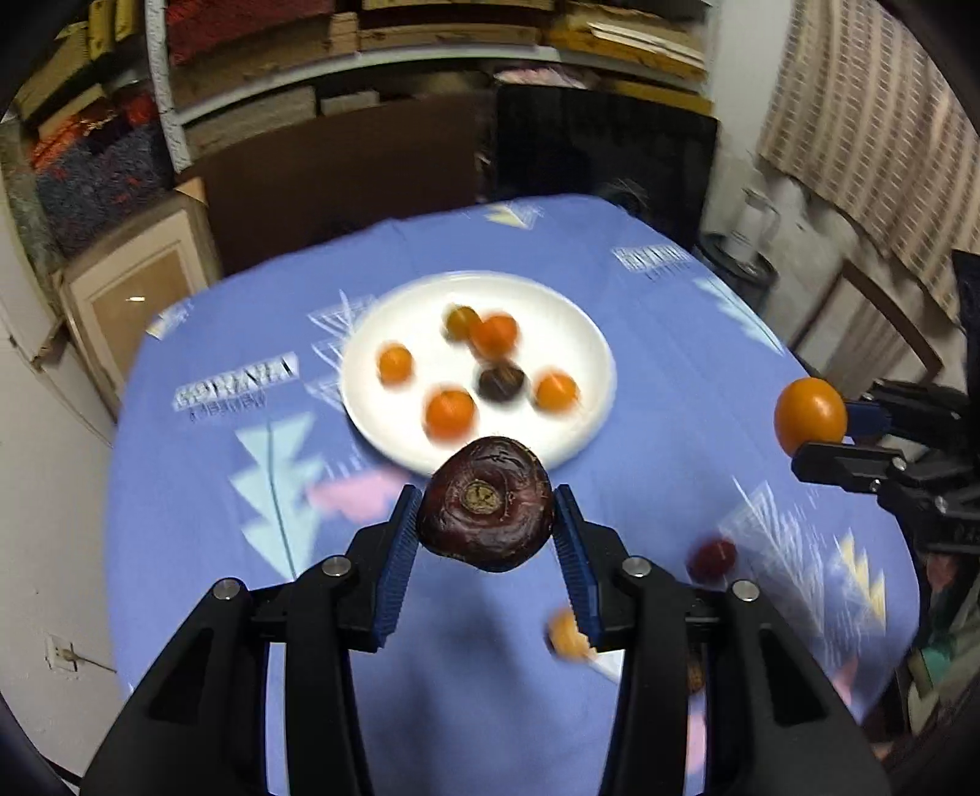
<question>Does the dark fruit near (488, 509) measure wider than 9 cm across? Write 1 for yes and 0 for no.</question>
<answer>0</answer>
<question>Say how far the cloth near (243, 471) is from the dark fruit near (488, 509). Give it in centimetres. Number only.</question>
<answer>29.5</answer>
<question>What's the camera's distance to the cloth near (243, 471)? Give it in centimetres. Number only.</question>
<answer>29.3</answer>
<question>What's farther from the viewpoint: the white plate near (559, 335) or the dark fruit near (488, 509)?</question>
<answer>white plate</answer>
